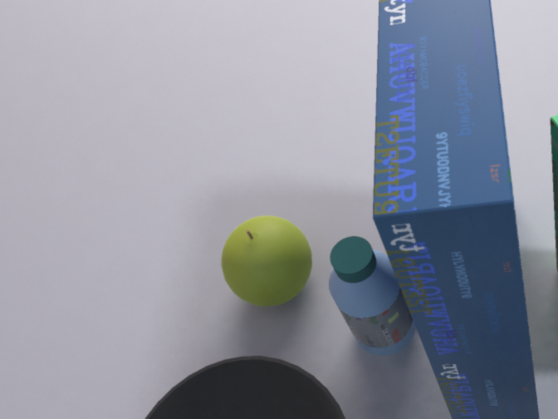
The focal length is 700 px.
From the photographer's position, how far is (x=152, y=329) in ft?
2.08

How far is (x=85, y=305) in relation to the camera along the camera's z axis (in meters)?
0.68

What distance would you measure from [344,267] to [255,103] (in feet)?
1.12

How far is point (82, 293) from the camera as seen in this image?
68.8 centimetres

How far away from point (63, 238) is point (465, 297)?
52.0cm

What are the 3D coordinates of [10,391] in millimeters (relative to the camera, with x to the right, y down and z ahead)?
(-245, 166, 647)

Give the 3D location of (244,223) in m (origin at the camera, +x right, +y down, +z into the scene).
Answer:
(-0.029, 0.011, 0.586)

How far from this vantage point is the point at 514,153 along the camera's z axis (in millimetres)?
615

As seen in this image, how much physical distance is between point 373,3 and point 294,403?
0.48 m

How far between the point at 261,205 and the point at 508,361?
0.34 metres

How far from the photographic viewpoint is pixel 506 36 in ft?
2.30

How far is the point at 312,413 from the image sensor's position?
1.682 feet

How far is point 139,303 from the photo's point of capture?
0.66m

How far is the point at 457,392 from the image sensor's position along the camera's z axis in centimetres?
42.5

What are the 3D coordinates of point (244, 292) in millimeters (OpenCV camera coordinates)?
(-28, 67, 568)

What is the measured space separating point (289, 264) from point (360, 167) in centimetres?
15.2

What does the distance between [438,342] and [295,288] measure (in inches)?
8.31

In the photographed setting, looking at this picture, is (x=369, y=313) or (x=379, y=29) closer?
(x=379, y=29)

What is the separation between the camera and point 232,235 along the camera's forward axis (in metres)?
0.58
